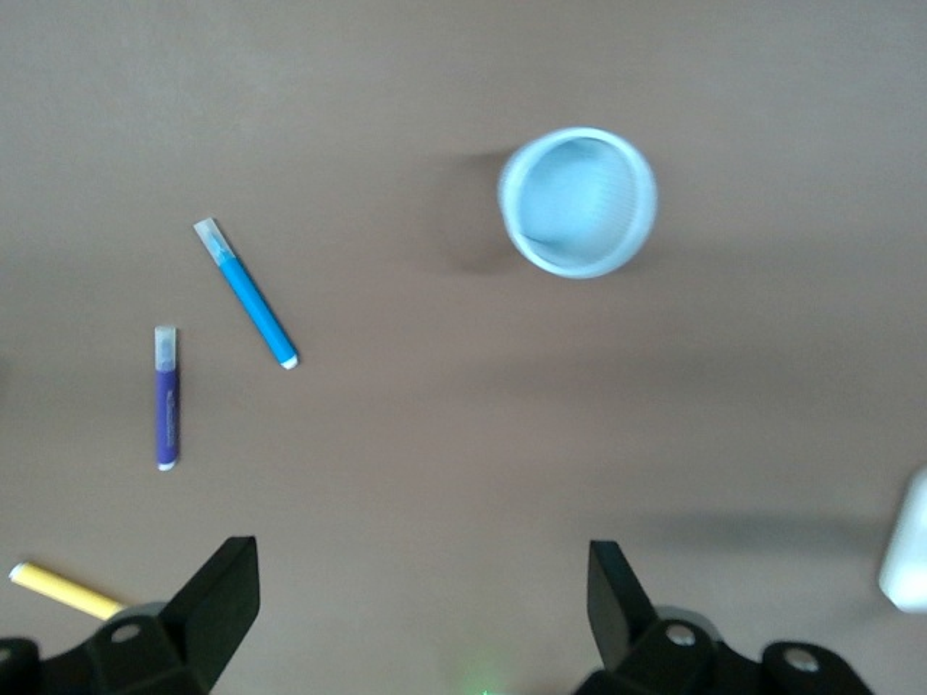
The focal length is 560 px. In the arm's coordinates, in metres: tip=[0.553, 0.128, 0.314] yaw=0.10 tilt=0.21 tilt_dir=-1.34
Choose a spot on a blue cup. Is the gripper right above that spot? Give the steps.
Blue cup: at (578, 203)
Spot straight below the gripper: (439, 302)
Offset right in the image: about 0.109 m
Offset up in the image: about 0.078 m
Image right, in the arm's axes = (cos(yaw), sin(yaw)) = (cos(0.10), sin(0.10)) = (0.995, 0.100)
Image up, in the arm's axes = (-sin(yaw), cos(yaw)) = (-0.100, 0.995)
Move = offset right * image right + offset up * image up = 0.109 * (0.995, 0.100) + 0.078 * (-0.100, 0.995) = (0.101, 0.089) m
Target = tip + move = (0.553, 0.128) + (0.101, 0.089) = (0.654, 0.217) m
Distance to move = sqrt(0.101^2 + 0.089^2) = 0.135 m
Lined up (within 0.02 m)? 0.135 >= 0.02, so no
